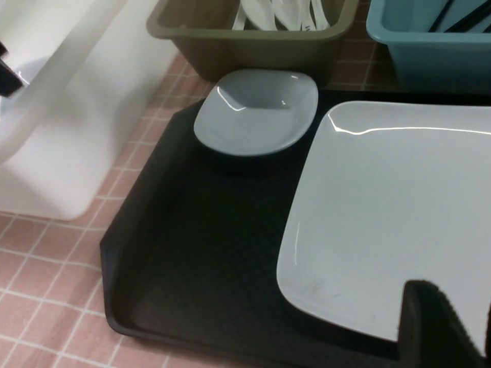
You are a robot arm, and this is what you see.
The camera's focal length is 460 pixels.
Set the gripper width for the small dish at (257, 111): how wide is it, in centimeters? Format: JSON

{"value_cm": 13.1}

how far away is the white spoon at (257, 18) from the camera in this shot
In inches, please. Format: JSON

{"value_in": 24.2}

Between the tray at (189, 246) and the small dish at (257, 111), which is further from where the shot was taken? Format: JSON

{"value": "small dish"}

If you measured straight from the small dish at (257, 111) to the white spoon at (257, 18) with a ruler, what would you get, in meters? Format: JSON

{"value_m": 0.155}

